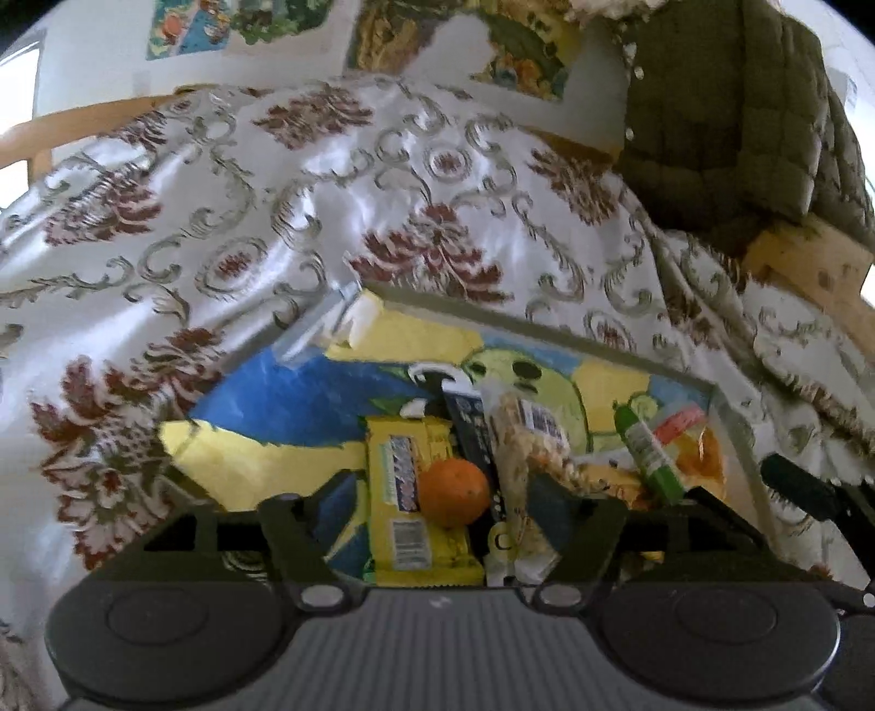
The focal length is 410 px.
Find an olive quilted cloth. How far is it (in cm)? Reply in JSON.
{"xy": [739, 134], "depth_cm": 45.6}
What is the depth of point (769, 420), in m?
0.298
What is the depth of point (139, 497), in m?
0.162
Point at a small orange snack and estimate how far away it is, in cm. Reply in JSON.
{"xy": [454, 490], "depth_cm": 18.7}
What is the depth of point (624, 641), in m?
0.045
